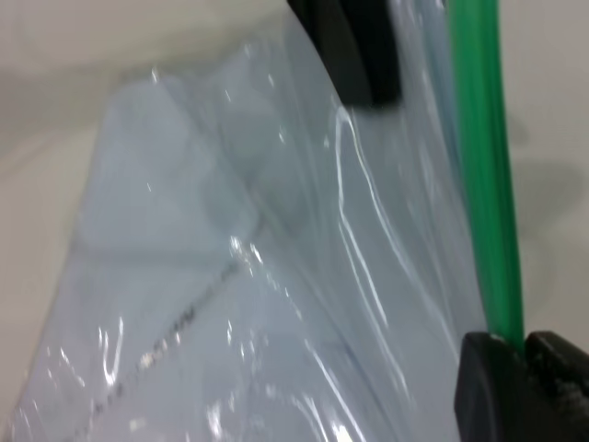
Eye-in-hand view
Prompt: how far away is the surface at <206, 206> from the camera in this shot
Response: about 27.1 centimeters

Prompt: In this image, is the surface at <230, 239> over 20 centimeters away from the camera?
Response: yep

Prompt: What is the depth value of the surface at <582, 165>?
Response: about 23.3 centimeters

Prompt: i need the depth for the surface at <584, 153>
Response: about 23.5 centimeters

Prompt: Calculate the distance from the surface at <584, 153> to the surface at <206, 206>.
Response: about 16.8 centimeters

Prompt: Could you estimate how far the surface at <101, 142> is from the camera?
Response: about 30.4 centimeters

